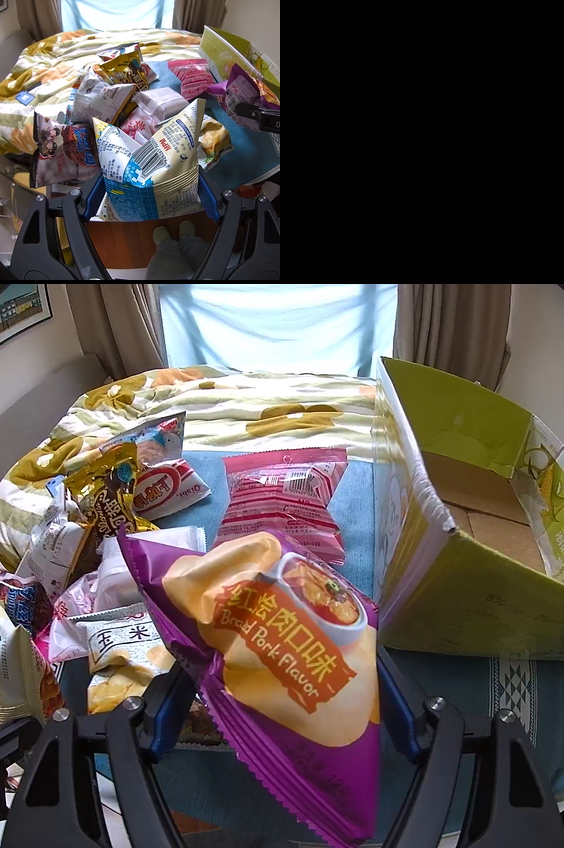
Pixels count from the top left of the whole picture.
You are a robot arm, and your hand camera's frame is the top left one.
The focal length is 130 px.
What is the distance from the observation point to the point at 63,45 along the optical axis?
0.759 metres

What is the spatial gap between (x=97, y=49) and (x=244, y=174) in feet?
3.326

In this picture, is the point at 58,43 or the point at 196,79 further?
the point at 58,43

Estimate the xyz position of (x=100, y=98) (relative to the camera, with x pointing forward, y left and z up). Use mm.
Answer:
(197, 64, 65)

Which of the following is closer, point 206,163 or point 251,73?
point 206,163

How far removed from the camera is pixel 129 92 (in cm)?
21.3

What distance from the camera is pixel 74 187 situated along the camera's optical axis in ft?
0.672

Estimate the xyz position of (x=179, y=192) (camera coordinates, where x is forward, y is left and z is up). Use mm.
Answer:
(82, -26, -36)

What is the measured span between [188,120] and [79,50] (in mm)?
1017

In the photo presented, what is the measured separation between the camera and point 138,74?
9.19 inches

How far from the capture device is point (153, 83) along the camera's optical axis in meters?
0.314

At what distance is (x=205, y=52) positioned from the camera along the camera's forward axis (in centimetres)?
34.0

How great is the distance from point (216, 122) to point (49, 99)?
747mm

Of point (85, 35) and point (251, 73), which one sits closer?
point (251, 73)

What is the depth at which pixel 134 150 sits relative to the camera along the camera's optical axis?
0.099 metres

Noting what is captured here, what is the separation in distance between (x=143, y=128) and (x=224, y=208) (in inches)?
6.07

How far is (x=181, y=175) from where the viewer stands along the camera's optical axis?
82 millimetres
